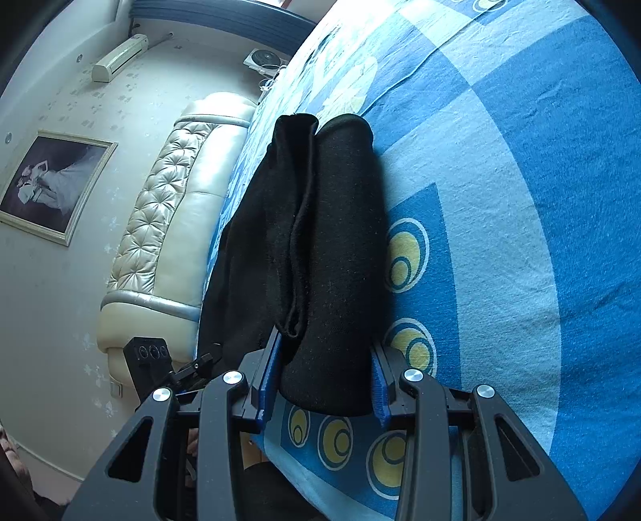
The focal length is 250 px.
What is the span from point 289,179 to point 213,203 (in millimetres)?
1167

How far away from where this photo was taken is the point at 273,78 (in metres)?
1.513

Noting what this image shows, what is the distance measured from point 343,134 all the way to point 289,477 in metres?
0.236

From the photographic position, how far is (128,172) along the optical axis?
1140 mm

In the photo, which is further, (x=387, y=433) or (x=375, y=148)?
(x=375, y=148)

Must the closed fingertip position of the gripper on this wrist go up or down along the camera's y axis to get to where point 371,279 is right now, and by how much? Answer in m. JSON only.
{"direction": "up", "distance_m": 0.032}

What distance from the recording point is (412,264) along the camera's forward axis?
0.101 m

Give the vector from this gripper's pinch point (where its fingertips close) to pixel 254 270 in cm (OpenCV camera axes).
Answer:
(-5.2, -3.4, 4.9)

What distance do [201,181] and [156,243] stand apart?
0.407 meters

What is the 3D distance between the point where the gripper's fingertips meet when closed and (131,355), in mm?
228

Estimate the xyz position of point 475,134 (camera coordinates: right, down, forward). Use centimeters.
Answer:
(6.6, -5.8, 8.0)

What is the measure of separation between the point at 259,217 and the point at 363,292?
0.357ft

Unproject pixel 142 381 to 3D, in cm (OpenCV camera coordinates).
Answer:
(-19.6, 12.3, 19.0)

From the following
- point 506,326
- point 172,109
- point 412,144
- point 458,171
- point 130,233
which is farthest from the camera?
point 172,109

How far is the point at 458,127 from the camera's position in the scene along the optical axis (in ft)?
0.288

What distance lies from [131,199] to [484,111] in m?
1.685

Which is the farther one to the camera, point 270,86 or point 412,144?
point 270,86

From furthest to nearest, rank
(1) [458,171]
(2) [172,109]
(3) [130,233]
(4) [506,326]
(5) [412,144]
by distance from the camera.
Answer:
(2) [172,109]
(3) [130,233]
(5) [412,144]
(1) [458,171]
(4) [506,326]

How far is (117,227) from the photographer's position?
3.458 feet

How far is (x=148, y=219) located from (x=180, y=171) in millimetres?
333

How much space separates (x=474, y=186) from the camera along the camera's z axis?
7.9 centimetres

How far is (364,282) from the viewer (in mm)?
96

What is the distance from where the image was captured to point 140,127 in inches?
48.01

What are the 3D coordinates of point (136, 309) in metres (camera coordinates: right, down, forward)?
(-0.817, 0.182, 0.831)

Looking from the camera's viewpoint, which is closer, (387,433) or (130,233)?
(387,433)

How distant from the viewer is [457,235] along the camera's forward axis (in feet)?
0.275

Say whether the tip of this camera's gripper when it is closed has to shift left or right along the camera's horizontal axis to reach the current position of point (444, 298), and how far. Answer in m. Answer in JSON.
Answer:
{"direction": "right", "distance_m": 0.045}
